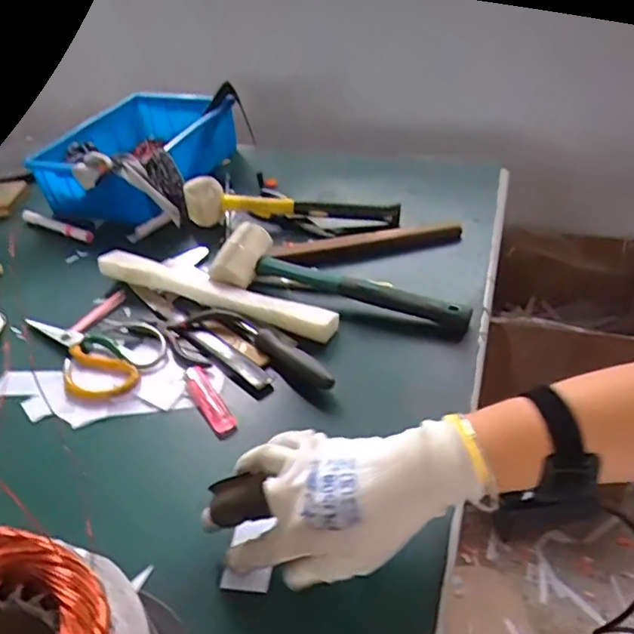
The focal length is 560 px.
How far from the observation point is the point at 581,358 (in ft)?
3.508

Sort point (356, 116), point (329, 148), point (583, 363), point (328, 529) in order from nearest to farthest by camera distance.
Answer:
point (328, 529)
point (583, 363)
point (356, 116)
point (329, 148)

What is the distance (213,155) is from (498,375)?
0.692 meters

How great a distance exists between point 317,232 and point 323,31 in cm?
63.7

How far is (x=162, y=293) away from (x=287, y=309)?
0.549 ft

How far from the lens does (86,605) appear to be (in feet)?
0.779

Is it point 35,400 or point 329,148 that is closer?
point 35,400

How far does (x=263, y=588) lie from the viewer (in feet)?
1.263

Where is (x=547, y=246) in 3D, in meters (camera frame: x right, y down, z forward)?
(0.528, -0.162, 1.292)

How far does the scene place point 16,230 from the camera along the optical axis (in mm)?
822

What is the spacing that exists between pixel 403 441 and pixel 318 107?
1.137 meters

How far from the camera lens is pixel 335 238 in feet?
2.447

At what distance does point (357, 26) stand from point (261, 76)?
0.405m

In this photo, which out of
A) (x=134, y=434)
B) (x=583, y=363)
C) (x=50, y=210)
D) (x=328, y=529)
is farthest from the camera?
(x=583, y=363)

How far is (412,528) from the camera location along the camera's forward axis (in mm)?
351

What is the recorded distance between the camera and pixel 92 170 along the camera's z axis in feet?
2.477

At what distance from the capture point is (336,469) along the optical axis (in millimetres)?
364

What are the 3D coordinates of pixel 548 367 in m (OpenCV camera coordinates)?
(0.452, 0.099, 1.102)

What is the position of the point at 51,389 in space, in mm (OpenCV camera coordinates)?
(-255, 70, 541)

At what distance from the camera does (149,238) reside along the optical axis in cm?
78.9

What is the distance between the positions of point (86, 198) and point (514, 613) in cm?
104.7

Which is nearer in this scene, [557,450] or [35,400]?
[557,450]
